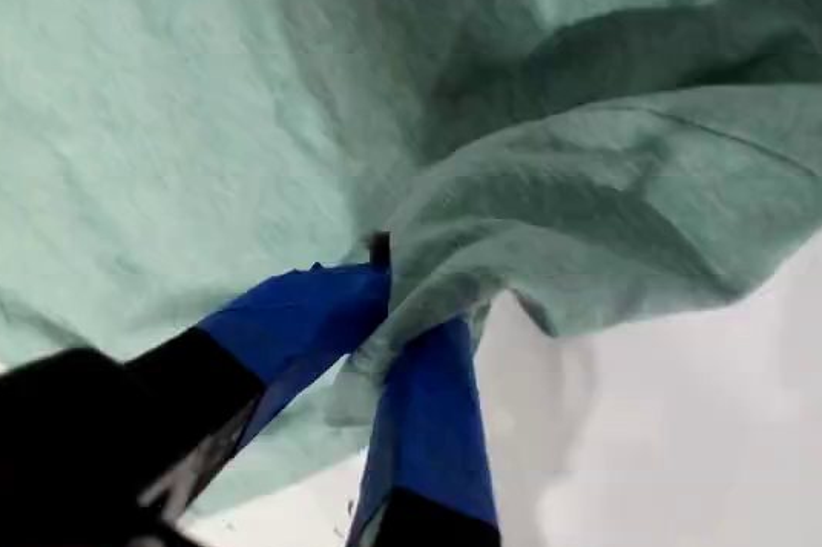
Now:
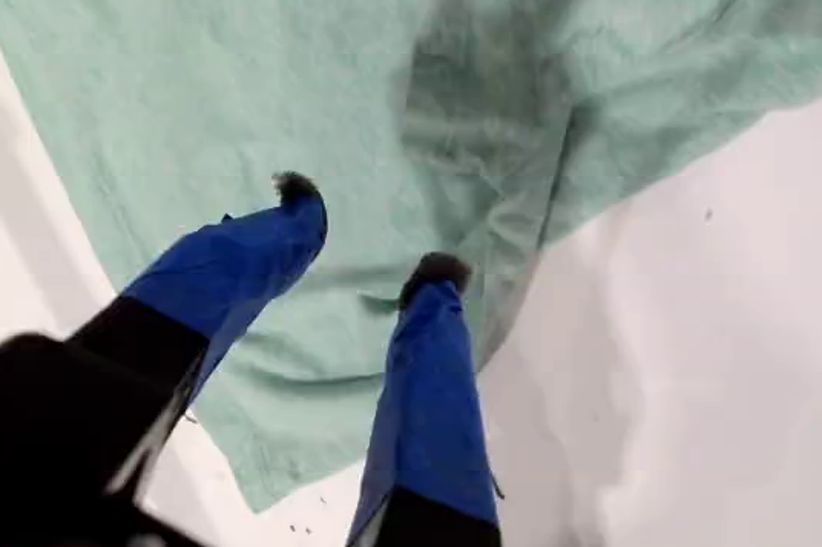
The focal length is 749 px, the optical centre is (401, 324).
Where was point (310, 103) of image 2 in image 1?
[128, 86]
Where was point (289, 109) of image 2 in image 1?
[103, 94]
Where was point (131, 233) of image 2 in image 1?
out of view
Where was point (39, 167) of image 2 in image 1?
out of view
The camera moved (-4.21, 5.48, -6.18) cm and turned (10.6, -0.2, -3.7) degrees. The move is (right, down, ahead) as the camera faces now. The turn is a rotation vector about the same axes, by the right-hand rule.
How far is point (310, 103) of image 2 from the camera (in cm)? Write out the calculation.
In image 1: (128, 86)
Lens distortion: small
With the camera's turn undone = (128, 86) rotated by (-10.6, 0.2, 3.7) degrees = (153, 216)
Shift in x = 153 - 310 = -157 px
Pixels from centre = 153 - 401 = -248 px
Depth = (focal length * move right - pixels from centre * move ahead) / shift = (749 * (-4.21) - (-248) * (-6.18)) / (-157) = (-3153.29 - 1532.64) / (-157) = -4685.93 / (-157) = 29.8 cm
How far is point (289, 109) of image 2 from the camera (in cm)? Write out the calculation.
In image 1: (103, 94)
Lens distortion: small
With the camera's turn undone = (103, 94) rotated by (-10.6, 0.2, 3.7) degrees = (128, 222)
Shift in x = 128 - 289 = -161 px
Pixels from centre = 128 - 401 = -273 px
Depth = (focal length * move right - pixels from centre * move ahead) / shift = (749 * (-4.21) - (-273) * (-6.18)) / (-161) = (-3153.29 - 1687.14) / (-161) = -4840.43 / (-161) = 30.1 cm
